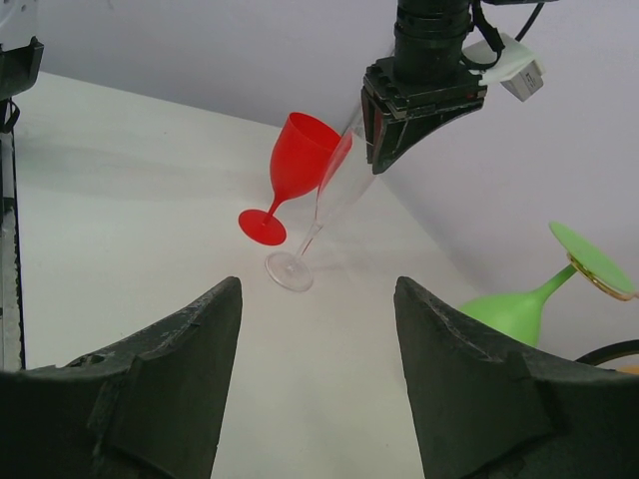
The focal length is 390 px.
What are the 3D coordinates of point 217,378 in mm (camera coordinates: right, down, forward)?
(-30, 40, 112)

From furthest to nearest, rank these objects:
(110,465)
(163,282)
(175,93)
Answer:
(175,93)
(163,282)
(110,465)

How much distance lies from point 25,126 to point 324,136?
37.6 cm

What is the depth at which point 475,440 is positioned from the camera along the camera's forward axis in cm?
7.4

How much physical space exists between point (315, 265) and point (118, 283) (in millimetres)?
263

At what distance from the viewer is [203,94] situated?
80.2cm

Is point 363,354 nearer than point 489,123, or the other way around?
point 363,354

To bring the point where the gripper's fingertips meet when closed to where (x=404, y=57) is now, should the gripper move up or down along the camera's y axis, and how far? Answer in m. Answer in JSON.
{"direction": "up", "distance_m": 0.169}

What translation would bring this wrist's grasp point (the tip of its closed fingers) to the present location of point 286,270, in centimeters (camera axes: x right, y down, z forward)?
(-4.7, 2.5, 37.5)

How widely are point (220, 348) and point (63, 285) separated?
0.318 meters

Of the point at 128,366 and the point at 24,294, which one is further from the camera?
the point at 24,294

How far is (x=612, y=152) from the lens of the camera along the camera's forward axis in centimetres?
62.4

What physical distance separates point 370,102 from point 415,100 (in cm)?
5.0

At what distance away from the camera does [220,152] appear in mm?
667

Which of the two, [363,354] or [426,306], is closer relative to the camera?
[426,306]

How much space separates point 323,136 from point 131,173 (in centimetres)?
26.1

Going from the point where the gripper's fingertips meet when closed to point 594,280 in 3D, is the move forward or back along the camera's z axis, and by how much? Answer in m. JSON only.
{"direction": "forward", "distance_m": 0.129}

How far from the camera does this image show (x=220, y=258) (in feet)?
1.575

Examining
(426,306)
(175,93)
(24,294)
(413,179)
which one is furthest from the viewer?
(413,179)

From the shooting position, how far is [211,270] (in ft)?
1.503

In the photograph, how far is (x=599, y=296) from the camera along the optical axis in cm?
63.7

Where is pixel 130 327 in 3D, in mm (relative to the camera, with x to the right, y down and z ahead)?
(-178, 82, 358)

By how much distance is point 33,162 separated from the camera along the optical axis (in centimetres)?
44.7

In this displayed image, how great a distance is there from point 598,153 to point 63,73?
910 mm

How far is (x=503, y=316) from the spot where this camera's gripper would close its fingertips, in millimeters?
244

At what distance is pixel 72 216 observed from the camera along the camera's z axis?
16.44 inches

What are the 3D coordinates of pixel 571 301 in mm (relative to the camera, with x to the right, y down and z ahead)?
(430, 108, 667)
